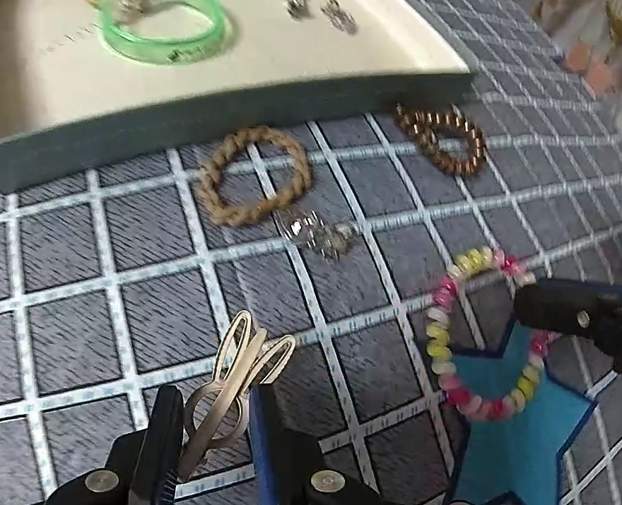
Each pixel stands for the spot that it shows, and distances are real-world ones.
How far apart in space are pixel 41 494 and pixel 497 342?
21.2 centimetres

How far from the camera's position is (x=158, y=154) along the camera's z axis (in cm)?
19.3

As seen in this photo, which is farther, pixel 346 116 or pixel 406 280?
pixel 346 116

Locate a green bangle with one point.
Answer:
[167, 26]

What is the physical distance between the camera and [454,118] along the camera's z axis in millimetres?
248

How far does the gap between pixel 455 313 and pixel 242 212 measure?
0.111 meters

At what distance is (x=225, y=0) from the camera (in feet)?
0.876

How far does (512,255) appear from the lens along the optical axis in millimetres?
233

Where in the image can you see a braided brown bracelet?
(255, 185)

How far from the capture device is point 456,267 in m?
0.214

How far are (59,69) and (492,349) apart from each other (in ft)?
0.891

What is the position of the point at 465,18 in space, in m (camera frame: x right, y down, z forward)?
(0.168, -0.236, 0.381)

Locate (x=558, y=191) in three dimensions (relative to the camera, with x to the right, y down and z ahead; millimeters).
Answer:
(186, -47, 284)

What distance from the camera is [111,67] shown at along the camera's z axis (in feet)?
0.682

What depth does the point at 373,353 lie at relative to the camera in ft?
0.588

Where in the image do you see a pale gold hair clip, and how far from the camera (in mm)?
(237, 393), 119 mm

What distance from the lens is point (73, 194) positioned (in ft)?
0.560

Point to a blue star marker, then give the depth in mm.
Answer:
(517,460), 178 mm

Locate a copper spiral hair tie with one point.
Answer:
(442, 139)

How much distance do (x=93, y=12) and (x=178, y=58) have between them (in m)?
0.081

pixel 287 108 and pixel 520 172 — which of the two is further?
pixel 520 172

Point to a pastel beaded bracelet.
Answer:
(485, 344)

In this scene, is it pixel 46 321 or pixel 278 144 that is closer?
pixel 46 321
